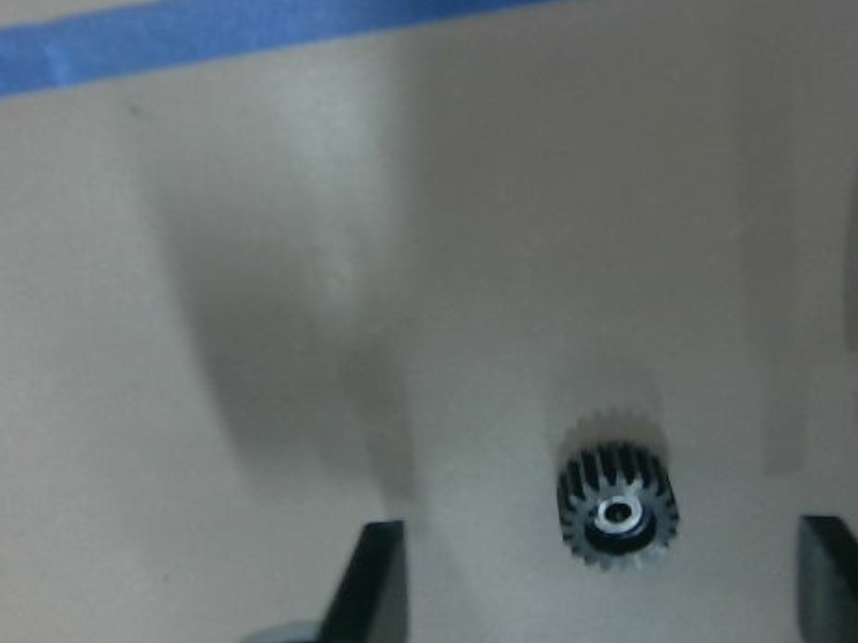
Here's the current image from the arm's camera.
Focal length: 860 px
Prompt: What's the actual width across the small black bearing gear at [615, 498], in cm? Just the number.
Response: 2.0

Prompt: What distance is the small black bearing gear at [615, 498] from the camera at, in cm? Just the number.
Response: 15.6

